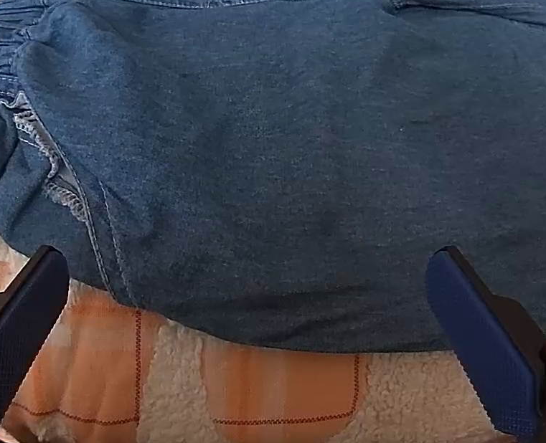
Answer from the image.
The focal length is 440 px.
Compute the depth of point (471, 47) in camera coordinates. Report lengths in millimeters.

220 millimeters, roughly.

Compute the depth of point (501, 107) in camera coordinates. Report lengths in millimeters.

199 millimeters, roughly.

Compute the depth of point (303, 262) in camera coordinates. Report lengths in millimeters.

146 millimeters, roughly.

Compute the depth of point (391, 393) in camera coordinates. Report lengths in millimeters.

151 millimeters, roughly.

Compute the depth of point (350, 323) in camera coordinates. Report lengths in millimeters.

142 millimeters, roughly.

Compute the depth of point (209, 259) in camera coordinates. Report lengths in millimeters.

134 millimeters, roughly.

